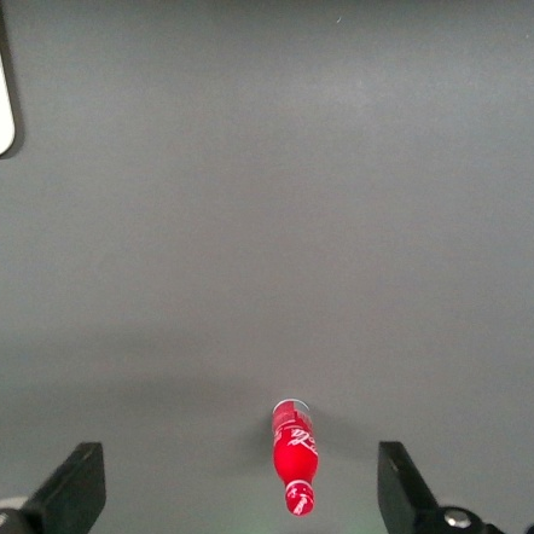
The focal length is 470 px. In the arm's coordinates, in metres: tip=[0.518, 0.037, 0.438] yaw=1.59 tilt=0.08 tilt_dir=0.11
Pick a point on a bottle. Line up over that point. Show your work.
Bottle: pixel (296, 458)
Spot straight below the gripper: (256, 258)
Error right in the picture: about 0.041 m
Error up in the picture: about -0.209 m
Picture right, in the arm's axes = (cos(yaw), sin(yaw)) = (cos(1.59), sin(1.59)) = (-0.019, 1.000)
Picture up, in the arm's axes = (-sin(yaw), cos(yaw)) = (-1.000, -0.019)
Move = error right * picture right + error up * picture up = 0.041 * (-0.019, 1.000) + (-0.209) * (-1.000, -0.019) = (0.208, 0.045) m
New position = tip + move = (0.518, 0.037) + (0.208, 0.045) = (0.726, 0.082) m
Length of the move = sqrt(0.208^2 + 0.045^2) = 0.213 m
Lined up to begin with (within 0.02 m)? 0.213 >= 0.02, so no
